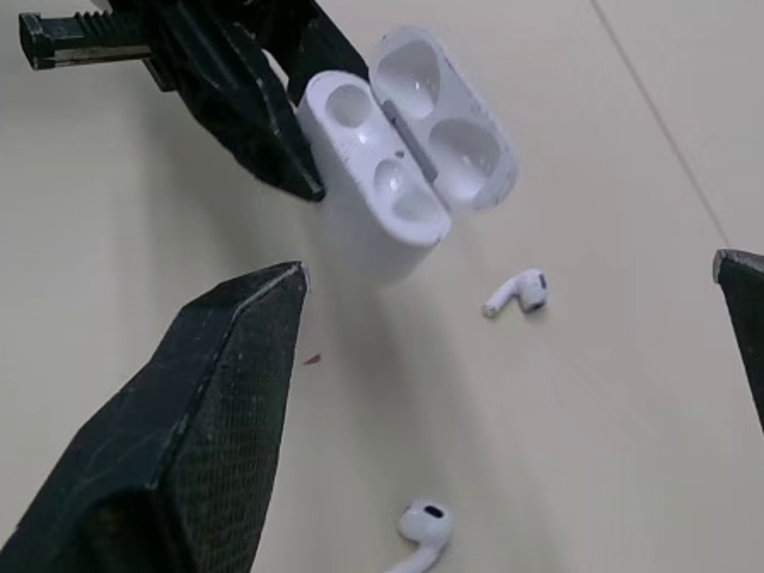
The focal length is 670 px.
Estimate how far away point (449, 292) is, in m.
0.287
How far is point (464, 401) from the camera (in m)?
0.258
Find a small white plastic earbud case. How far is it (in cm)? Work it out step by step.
Position in the image: (411, 150)
Edges: (335, 71), (449, 228)
Size in the image = sqrt((449 - 335)^2 + (228 - 71)^2) = 194 px
Real size ≈ 4.5 cm
Distance from the camera = focal length * real size / size in the image = 670 * 4.5 / 194 = 15.5 cm
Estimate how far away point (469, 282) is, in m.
0.294
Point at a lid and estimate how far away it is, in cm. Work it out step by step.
Position in the image: (456, 140)
Edges: (387, 34), (496, 203)
Size in the image = sqrt((496 - 387)^2 + (203 - 34)^2) = 201 px
Real size ≈ 4.8 cm
Distance from the camera = focal length * real size / size in the image = 670 * 4.8 / 201 = 16.0 cm
